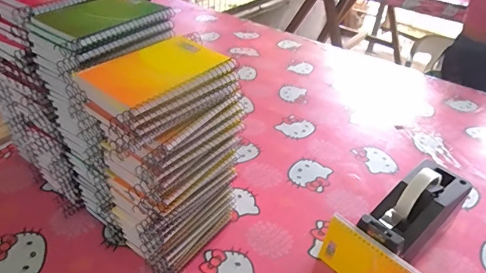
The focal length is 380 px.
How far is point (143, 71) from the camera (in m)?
0.360
